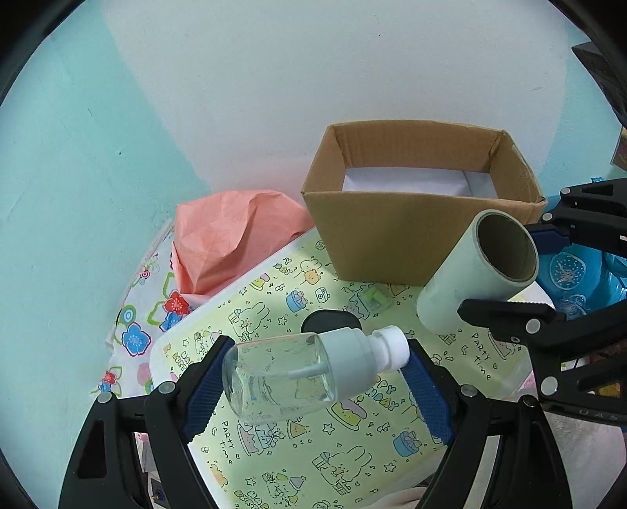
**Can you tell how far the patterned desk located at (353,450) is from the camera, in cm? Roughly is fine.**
21

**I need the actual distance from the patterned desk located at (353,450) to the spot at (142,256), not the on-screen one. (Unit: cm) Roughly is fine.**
61

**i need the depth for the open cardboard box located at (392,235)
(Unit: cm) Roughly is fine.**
21

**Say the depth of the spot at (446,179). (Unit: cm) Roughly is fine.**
27

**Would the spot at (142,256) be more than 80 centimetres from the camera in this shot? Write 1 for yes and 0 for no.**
0

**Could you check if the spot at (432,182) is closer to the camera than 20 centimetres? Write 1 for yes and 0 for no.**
0

